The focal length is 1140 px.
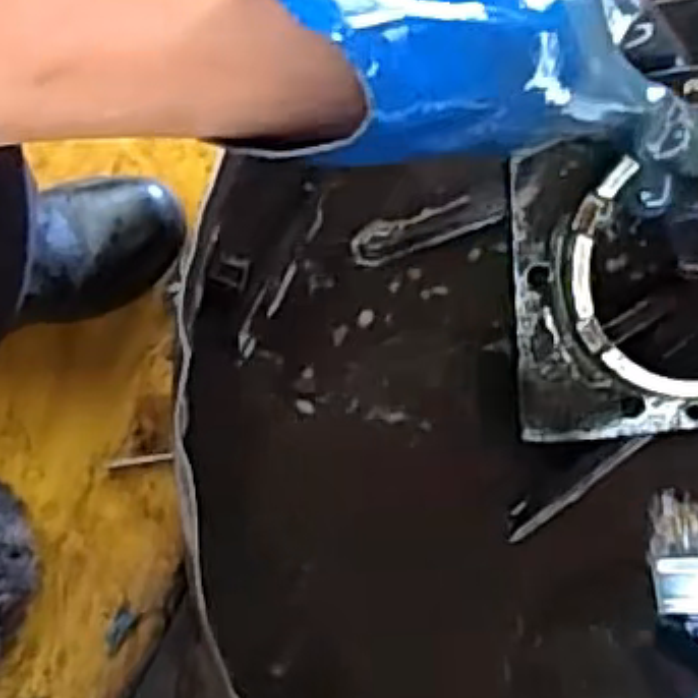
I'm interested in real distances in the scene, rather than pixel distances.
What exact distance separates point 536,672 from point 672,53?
0.325m

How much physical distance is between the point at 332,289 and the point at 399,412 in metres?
0.067

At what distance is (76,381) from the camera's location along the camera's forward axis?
89.4 cm

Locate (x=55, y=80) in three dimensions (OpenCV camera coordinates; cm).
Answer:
(-9.7, -8.9, 37.2)

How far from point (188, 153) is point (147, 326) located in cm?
16.0

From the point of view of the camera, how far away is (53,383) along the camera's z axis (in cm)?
89.1

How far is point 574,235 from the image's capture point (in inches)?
18.95

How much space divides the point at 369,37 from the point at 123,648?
1.970 ft

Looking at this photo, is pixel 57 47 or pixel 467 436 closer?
pixel 57 47

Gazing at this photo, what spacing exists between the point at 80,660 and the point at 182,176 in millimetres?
399

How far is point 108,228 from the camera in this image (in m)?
0.888

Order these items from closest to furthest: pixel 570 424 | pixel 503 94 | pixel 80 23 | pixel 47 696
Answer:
pixel 80 23 → pixel 503 94 → pixel 570 424 → pixel 47 696

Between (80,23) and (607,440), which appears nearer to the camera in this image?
(80,23)

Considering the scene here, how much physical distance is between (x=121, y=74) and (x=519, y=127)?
0.485ft

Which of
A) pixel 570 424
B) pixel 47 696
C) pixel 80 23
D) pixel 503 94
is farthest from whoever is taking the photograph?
pixel 47 696

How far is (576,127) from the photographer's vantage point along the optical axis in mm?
430

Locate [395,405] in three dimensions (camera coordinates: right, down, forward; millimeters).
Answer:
(21, 26, 529)

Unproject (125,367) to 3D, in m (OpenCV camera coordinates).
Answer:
(-0.178, 0.015, 0.900)

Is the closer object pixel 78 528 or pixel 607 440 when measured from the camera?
pixel 607 440

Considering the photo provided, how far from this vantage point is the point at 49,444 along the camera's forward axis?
87.9cm

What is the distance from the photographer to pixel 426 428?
0.527 metres

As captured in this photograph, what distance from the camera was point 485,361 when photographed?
1.769ft

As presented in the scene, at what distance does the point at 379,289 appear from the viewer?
0.548 metres
